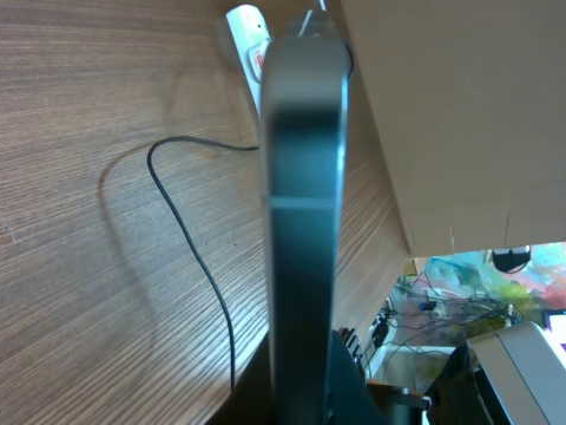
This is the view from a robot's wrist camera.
Checking: how far is pixel [533, 78] from my camera right now? Roughly is fine. Answer in a sentence.

That's 70 cm.

farther from camera: pixel [517, 65] or pixel [138, 334]? Answer in a sentence.

Pixel [517, 65] is the more distant one.

am i right that pixel [168, 354] is further from camera than pixel [445, 239]
Reply YES or NO.

NO.

Where along the depth axis is pixel [191, 224], counting from the camera? Roughly is fine. Answer in a sentence.

It's roughly 43 cm from the lens.

I want to know how far pixel [473, 36] is from the camera. Roughly is fine. Answer in a sentence.

That's 72 cm.

